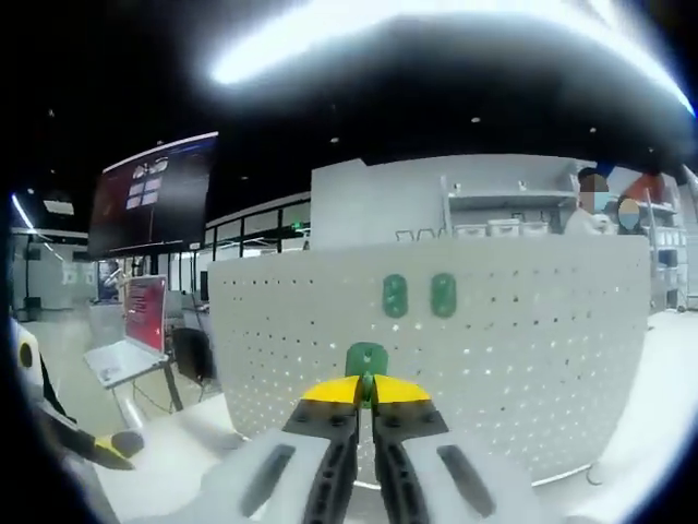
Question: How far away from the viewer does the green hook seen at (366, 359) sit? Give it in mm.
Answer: 128 mm

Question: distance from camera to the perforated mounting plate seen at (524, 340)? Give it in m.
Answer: 0.188 m

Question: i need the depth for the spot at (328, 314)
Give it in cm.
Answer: 26.5 cm

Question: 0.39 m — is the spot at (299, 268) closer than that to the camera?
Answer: Yep

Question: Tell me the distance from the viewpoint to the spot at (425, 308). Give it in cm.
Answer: 22.7 cm

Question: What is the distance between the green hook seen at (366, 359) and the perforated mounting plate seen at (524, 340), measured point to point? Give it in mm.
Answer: 176 mm

